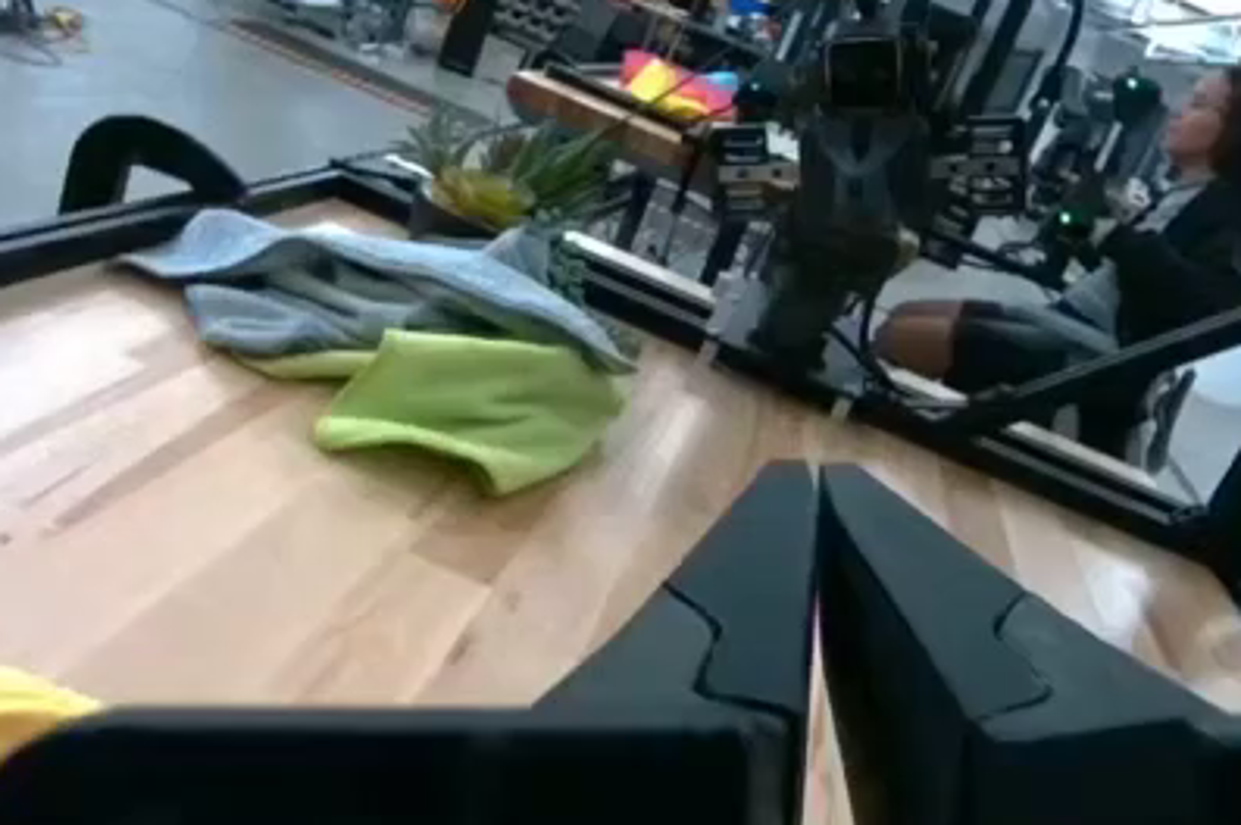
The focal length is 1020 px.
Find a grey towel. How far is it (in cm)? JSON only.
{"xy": [289, 292], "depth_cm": 53.6}
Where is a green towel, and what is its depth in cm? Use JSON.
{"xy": [498, 404], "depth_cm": 50.5}
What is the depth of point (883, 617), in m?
0.075
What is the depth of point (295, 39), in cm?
508.9
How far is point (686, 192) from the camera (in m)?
1.799
